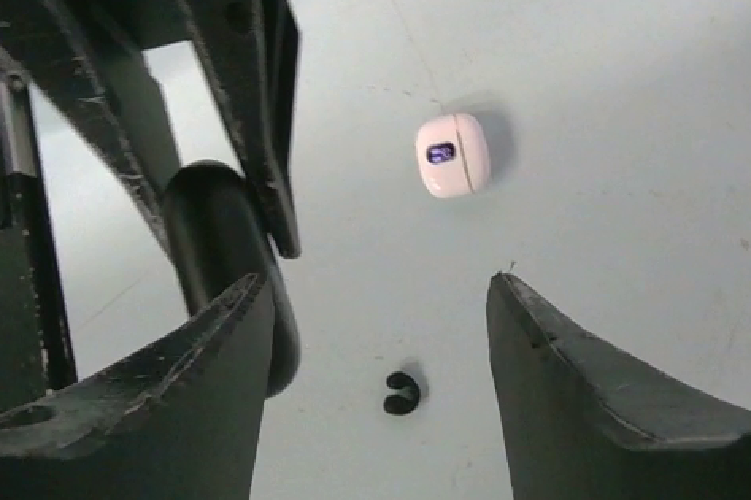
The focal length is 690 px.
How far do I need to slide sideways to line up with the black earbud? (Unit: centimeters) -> right 1.3 cm
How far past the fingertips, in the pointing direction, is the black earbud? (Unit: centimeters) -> about 9.6 cm
